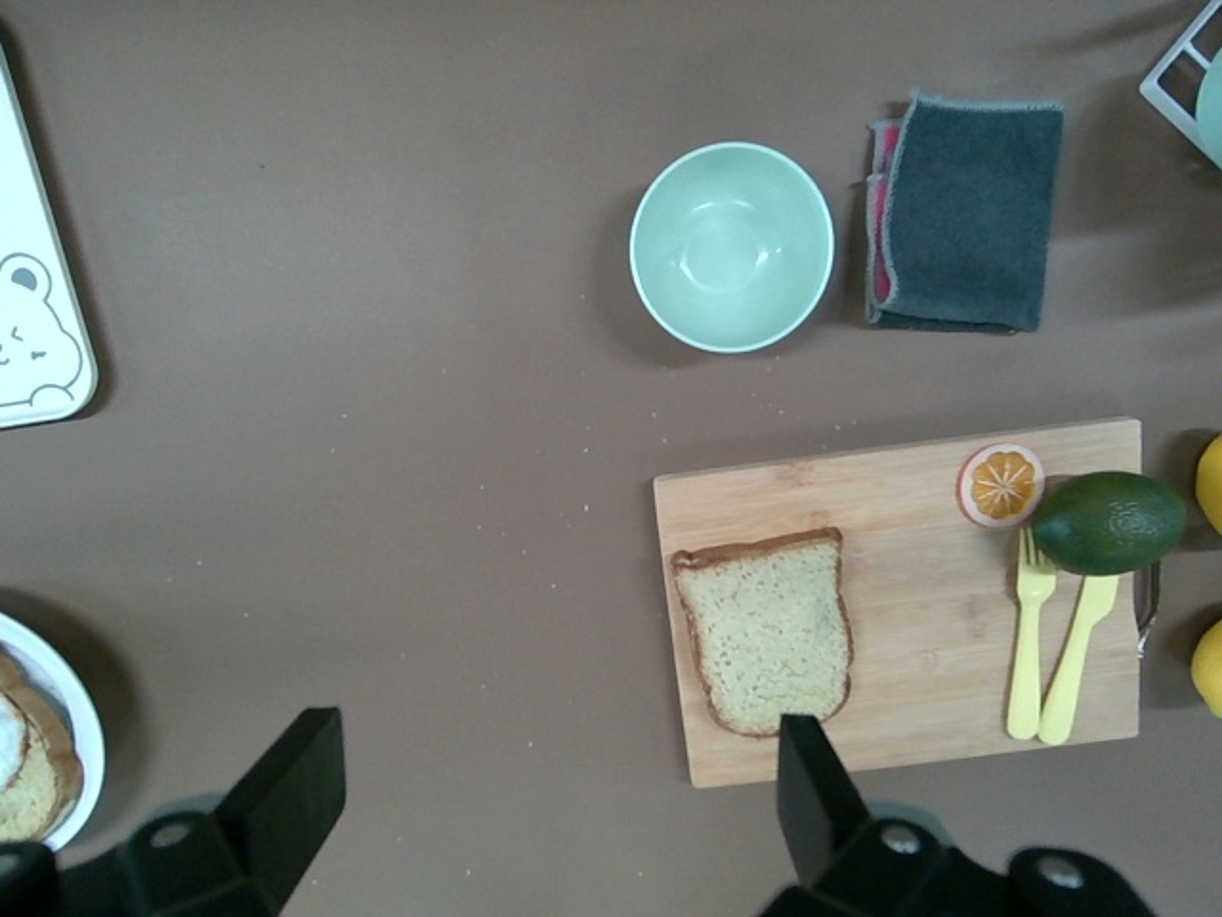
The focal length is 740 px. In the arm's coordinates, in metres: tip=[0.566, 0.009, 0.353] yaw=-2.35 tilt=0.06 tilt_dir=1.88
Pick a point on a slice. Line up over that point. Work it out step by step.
Slice: pixel (764, 633)
Going straight down, the gripper lands at: (609, 461)
Gap right in the picture ≈ 0.105 m
Gap up in the picture ≈ -0.118 m
Picture right, in the arm's axes = (cos(yaw), sin(yaw)) = (cos(-2.35), sin(-2.35)) = (-0.703, -0.711)
Picture up, in the arm's axes = (-sin(yaw), cos(yaw)) = (0.711, -0.703)
Move = gap right · picture right + gap up · picture up = 0.105 · (-0.703, -0.711) + (-0.118) · (0.711, -0.703) = (-0.158, 0.008) m
Goal = tip + move = (0.566, 0.009) + (-0.158, 0.008) = (0.408, 0.017) m
Distance to move = √((-0.158)² + 0.008²) = 0.158 m
Already lined up (within 0.02 m)? 0.158 ≥ 0.02, so no
